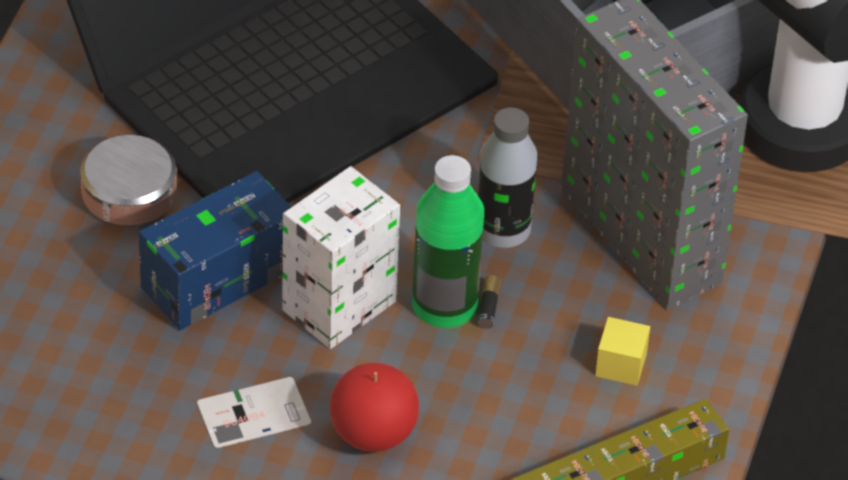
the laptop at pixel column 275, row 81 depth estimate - 3.3 m.
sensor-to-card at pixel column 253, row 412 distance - 3.1 m.
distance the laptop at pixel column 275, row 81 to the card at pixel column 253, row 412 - 0.4 m.
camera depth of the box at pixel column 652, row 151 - 3.1 m.
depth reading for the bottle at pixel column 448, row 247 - 3.1 m.
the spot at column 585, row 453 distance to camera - 3.0 m.
